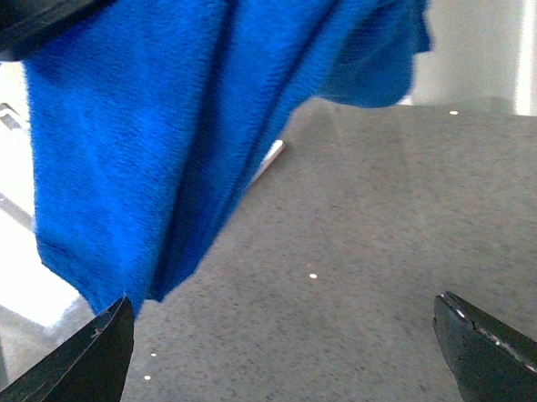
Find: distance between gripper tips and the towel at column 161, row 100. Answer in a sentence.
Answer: Measured at the fingertips, my distance to the towel at column 161, row 100 is 9.0 centimeters.
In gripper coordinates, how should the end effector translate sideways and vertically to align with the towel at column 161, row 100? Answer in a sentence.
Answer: The in-plane displacement from the gripper axis to the towel at column 161, row 100 amounts to 4.1 centimeters to the left and 4.1 centimeters up.
